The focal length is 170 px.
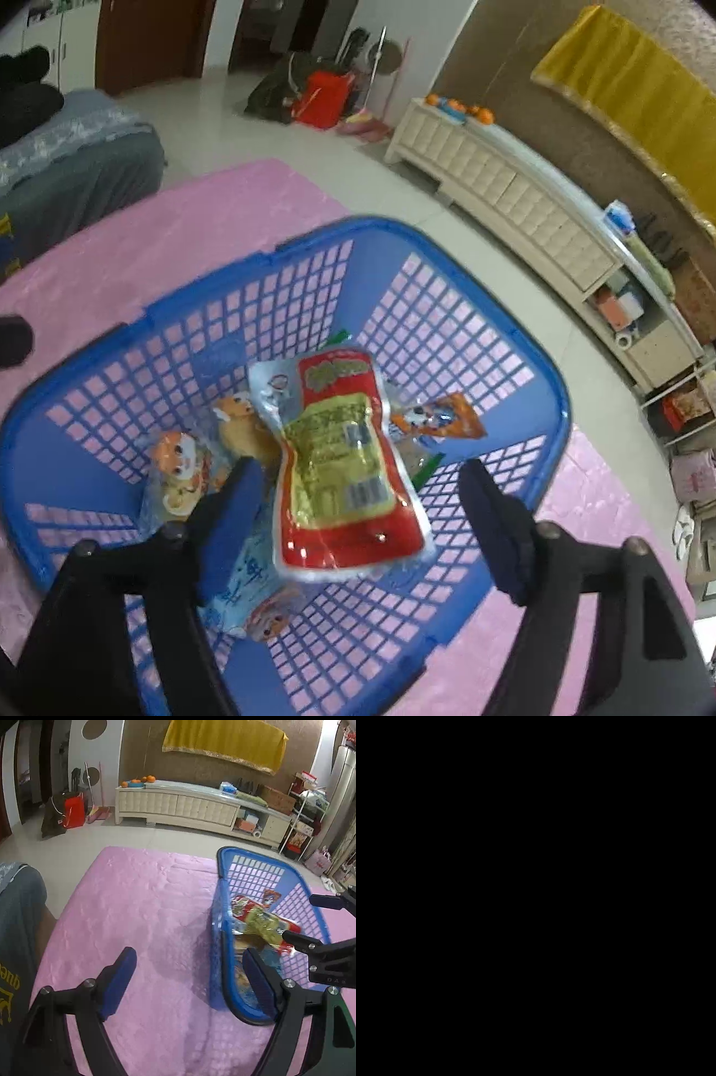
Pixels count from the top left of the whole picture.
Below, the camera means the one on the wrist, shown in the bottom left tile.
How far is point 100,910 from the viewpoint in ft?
0.951

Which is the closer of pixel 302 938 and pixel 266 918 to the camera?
pixel 302 938

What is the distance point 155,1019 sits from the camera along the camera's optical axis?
181 millimetres

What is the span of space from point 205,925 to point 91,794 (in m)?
1.857

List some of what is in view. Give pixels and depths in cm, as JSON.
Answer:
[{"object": "long cream cabinet", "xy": [186, 804], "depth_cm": 128.3}, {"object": "basket", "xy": [240, 851], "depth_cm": 26.0}, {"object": "pink cloth", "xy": [131, 897], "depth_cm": 32.0}]

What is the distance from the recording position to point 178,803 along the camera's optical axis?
1282 mm

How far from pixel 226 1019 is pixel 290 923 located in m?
0.178

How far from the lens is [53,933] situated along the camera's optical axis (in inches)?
9.49

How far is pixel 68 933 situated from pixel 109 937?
0.265 ft

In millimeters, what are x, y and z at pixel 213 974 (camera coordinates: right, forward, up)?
(47, 207, -104)

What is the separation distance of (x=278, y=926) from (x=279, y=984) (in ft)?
0.599

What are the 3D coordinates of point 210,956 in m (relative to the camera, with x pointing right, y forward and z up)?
(0.052, 0.258, -0.096)

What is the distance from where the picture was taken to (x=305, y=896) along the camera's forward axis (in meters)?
0.225

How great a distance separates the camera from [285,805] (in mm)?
1188

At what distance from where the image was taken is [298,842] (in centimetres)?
134.1

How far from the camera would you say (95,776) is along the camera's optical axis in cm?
126.6

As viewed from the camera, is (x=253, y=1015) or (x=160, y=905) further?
(x=160, y=905)
